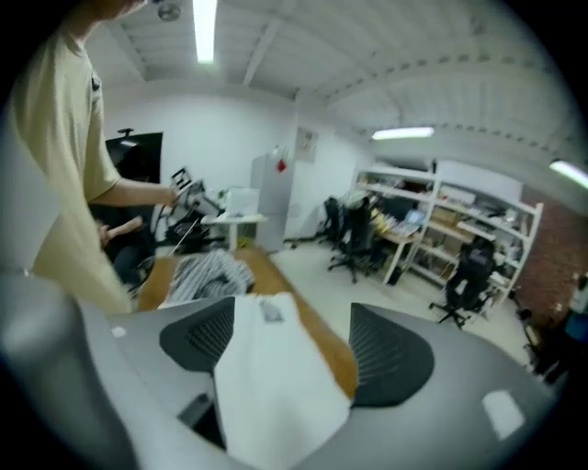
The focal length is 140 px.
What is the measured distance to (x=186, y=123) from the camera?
1212 mm

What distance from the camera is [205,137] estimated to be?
139.8cm

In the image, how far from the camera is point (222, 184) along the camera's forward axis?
1705 millimetres

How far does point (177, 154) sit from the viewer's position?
1296 mm

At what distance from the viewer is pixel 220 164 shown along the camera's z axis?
5.290 feet

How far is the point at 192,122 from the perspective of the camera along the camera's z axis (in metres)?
1.250

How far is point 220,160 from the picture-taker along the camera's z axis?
1593 mm

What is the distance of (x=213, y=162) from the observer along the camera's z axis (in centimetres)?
155.9

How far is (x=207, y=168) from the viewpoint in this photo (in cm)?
154.0
